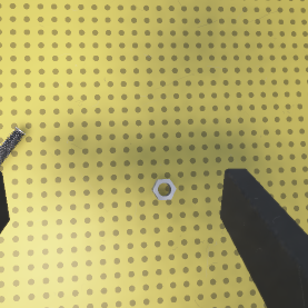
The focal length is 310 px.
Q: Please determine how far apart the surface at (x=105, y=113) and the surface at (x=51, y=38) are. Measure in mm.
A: The actual distance between the surface at (x=105, y=113) and the surface at (x=51, y=38) is close to 60 mm.
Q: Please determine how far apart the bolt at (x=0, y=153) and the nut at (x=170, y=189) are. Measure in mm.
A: The actual distance between the bolt at (x=0, y=153) and the nut at (x=170, y=189) is close to 105 mm.
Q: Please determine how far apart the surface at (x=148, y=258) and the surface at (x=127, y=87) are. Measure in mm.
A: The actual distance between the surface at (x=148, y=258) and the surface at (x=127, y=87) is close to 110 mm.
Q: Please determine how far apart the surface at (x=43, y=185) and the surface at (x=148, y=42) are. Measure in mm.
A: The actual distance between the surface at (x=43, y=185) and the surface at (x=148, y=42) is close to 115 mm.
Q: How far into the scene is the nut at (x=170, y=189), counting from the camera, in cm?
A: Along the camera's viewing axis, the nut at (x=170, y=189) is 19.4 cm out.
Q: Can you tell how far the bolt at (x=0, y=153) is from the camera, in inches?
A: From where the picture was taken, the bolt at (x=0, y=153) is about 6.9 in away.
